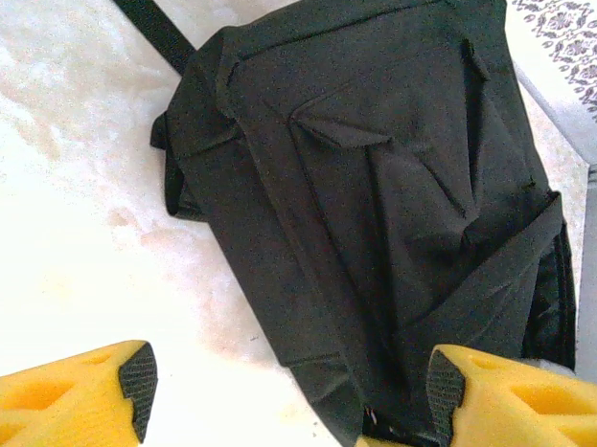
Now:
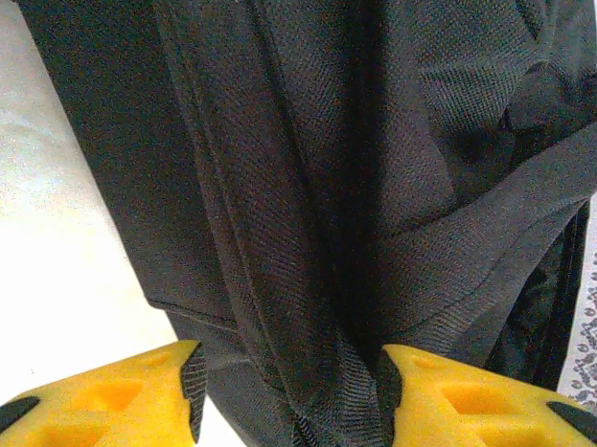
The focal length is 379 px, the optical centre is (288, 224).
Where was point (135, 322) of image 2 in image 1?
[229, 352]
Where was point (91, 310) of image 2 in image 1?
[206, 340]
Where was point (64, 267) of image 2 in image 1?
[195, 311]
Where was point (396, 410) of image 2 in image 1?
on the gripper
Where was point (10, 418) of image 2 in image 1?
on the gripper
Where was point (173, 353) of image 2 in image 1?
on the gripper
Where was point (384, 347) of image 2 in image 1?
on the gripper
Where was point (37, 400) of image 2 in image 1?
on the gripper
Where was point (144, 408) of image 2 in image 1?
on the gripper
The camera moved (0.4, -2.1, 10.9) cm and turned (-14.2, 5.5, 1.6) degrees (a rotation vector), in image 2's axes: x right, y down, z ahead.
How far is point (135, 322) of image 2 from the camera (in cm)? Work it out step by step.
Match in image 1: (229, 352)
Lens distortion: small
With the camera's turn undone = (229, 352) rotated by (14.2, -5.5, -1.6) degrees = (197, 257)
Shift in y = 257 - 322 = -65 px
Pixels from centre = 257 - 224 = 33 px
Depth = (focal length * move down - pixels from centre * move ahead) / shift = (379 * (-2.1) - 33 * 10.9) / (-65) = (-795.9 - 359.7) / (-65) = -1155.6 / (-65) = 17.8 cm
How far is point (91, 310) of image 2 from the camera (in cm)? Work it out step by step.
Match in image 1: (206, 340)
Lens distortion: small
With the camera's turn undone = (206, 340) rotated by (14.2, -5.5, -1.6) degrees = (173, 247)
Shift in x = 173 - 91 = 82 px
Pixels from centre = 173 - 288 = -115 px
Depth = (focal length * move right - pixels from centre * move ahead) / shift = (379 * 0.4 - (-115) * 10.9) / 82 = (151.6 - (-1253.5)) / 82 = 1405.1 / 82 = 17.1 cm
